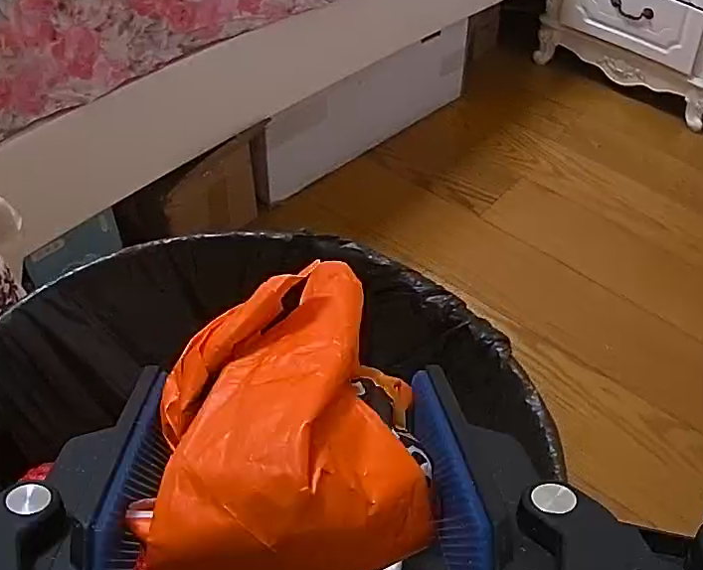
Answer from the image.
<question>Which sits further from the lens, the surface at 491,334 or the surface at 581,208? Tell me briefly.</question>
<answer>Looks like the surface at 581,208.</answer>
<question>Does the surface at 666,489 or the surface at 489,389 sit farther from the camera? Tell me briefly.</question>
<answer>It would be the surface at 666,489.</answer>
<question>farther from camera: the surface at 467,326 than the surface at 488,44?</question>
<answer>no</answer>
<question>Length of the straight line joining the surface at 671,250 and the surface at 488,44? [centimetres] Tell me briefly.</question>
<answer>My estimate is 83.9 cm.</answer>
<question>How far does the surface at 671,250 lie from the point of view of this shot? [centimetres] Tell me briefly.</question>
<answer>The depth is 113.4 cm.</answer>
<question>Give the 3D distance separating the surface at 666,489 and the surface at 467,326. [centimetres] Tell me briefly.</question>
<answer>72.4 cm</answer>
